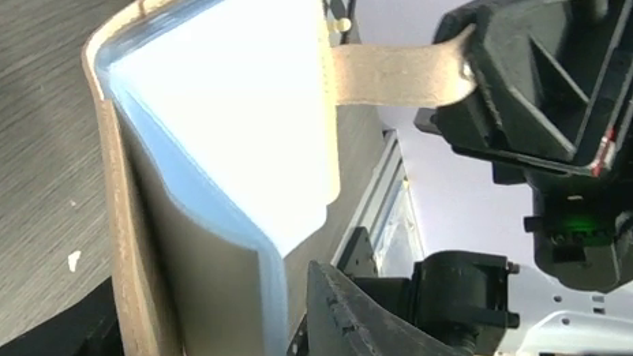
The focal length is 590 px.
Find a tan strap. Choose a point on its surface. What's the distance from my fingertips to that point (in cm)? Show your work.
Where the fingertips would meet: at (227, 268), depth ≈ 14.9 cm
Tan strap: at (392, 74), depth ≈ 18.2 cm
Ahead = object depth - fingertip depth = 18.2 - 14.9 = 3.3 cm
Right of the fingertips ≈ 5.0 cm
Down from the fingertips ≈ -5.6 cm
Distance = sqrt(ahead^2 + right^2 + down^2) = sqrt(3.3^2 + 5.0^2 + (-5.6)^2) = 8.2 cm
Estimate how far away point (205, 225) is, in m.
0.097
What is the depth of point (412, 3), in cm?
67.8
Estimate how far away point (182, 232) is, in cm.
10.1
